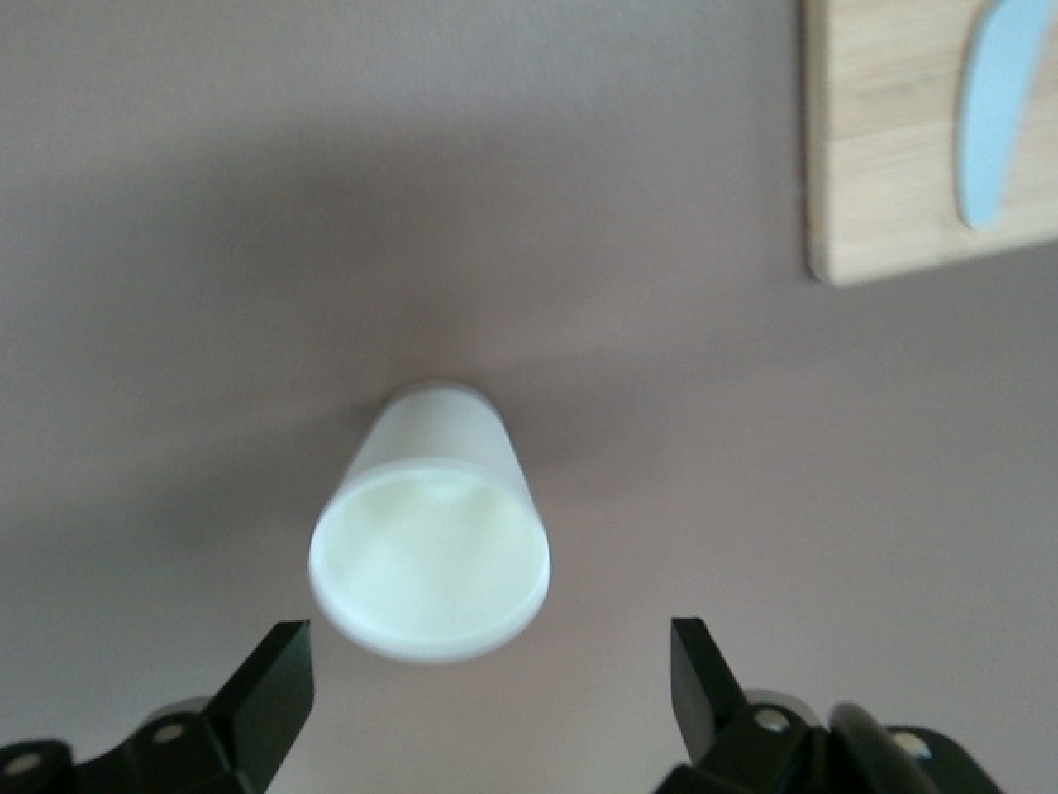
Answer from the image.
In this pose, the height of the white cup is 76 mm.
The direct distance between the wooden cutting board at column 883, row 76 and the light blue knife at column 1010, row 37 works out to 44 mm.
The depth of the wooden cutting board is 224 mm.
